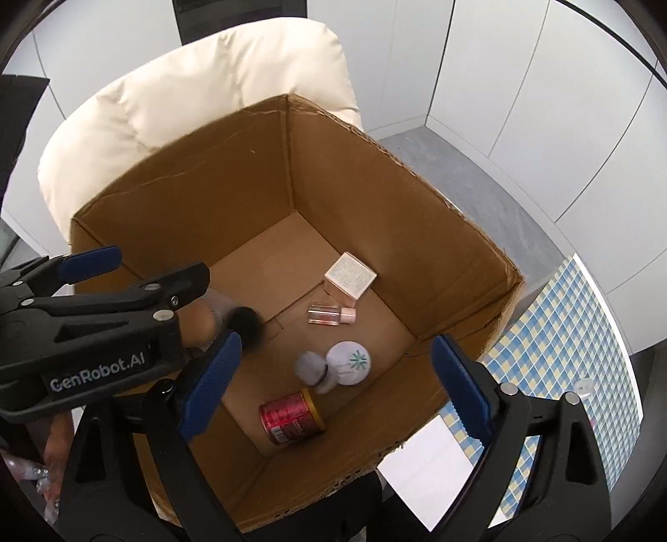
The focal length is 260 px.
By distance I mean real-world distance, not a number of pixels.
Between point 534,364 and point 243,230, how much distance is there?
0.480m

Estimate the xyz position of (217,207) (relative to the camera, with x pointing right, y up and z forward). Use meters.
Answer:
(-0.150, 0.073, 0.301)

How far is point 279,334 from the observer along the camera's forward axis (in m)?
0.328

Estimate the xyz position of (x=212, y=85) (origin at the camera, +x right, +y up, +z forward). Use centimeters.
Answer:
(-17.0, 24.9, 26.5)

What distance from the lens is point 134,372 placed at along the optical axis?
0.202 ft

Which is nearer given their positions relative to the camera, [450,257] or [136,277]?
[450,257]

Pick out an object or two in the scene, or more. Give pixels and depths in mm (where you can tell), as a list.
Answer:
- white sheet (433, 471): 215 mm
- small clear bottle (331, 313)
- pink carton (350, 277): 311 mm
- pale blue capsule (310, 367): 298 mm
- red can (291, 417): 237 mm
- white round case (352, 360): 300 mm

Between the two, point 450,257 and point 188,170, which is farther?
point 188,170

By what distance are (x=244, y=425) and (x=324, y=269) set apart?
0.802ft

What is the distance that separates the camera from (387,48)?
726 millimetres

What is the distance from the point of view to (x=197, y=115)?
0.276m

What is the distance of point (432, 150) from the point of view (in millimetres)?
1158

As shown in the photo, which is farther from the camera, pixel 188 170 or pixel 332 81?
pixel 332 81

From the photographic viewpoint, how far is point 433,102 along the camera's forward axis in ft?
3.670

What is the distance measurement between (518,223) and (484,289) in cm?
108.6

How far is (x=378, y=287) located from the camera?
0.339 meters

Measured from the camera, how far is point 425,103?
1118 mm

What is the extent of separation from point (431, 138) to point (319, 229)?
117.4 cm
